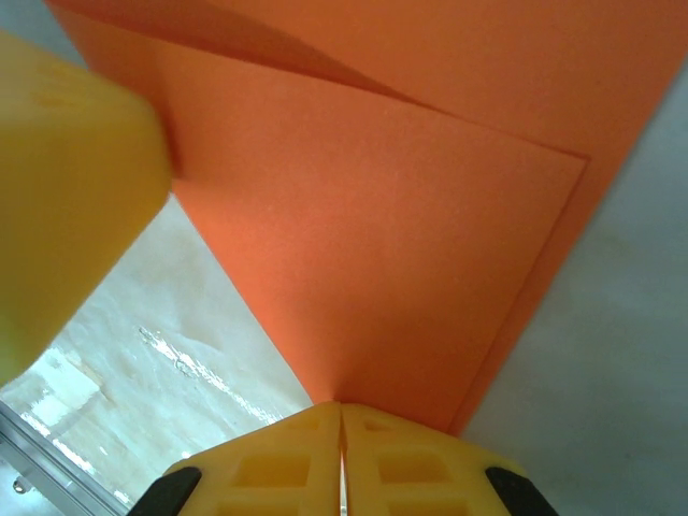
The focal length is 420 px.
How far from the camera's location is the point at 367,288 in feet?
0.236

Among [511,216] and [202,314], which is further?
[202,314]

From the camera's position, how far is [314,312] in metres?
0.081

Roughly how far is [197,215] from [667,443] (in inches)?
3.43

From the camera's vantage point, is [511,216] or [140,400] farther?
[140,400]

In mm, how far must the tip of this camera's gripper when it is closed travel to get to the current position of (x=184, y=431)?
66

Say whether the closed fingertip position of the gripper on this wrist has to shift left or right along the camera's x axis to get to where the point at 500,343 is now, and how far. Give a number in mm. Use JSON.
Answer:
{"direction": "right", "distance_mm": 23}

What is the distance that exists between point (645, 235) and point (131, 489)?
208 mm

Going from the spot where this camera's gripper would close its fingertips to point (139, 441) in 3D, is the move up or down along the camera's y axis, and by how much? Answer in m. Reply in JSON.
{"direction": "down", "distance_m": 0.030}

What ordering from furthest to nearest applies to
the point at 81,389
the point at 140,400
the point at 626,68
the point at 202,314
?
the point at 81,389 → the point at 140,400 → the point at 202,314 → the point at 626,68

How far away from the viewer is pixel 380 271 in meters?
0.069

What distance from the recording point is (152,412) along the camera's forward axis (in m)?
0.138

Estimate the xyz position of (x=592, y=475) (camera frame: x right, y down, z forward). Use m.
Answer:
(0.039, 0.034, 0.066)

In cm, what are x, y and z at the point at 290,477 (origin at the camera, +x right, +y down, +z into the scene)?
(-0.9, 3.6, 7.1)

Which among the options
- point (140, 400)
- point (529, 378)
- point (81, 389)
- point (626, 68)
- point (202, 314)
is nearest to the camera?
point (626, 68)

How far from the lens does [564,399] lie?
6.3 cm

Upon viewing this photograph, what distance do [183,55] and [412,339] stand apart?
6.1 centimetres

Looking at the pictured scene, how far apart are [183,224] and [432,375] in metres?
0.060

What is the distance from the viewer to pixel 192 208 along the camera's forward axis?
0.281ft

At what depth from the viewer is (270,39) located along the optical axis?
61mm

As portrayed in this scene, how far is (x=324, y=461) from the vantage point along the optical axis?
0.213ft

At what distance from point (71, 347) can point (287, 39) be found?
0.141 metres

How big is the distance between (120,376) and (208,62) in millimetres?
113

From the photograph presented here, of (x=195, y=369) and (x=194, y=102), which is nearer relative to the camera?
(x=194, y=102)

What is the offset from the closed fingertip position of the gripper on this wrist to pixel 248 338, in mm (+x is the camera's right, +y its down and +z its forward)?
(-22, -18, 3)

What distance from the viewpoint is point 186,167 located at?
0.081 meters

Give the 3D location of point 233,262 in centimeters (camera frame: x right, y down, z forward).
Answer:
(-2.3, 0.0, 8.7)
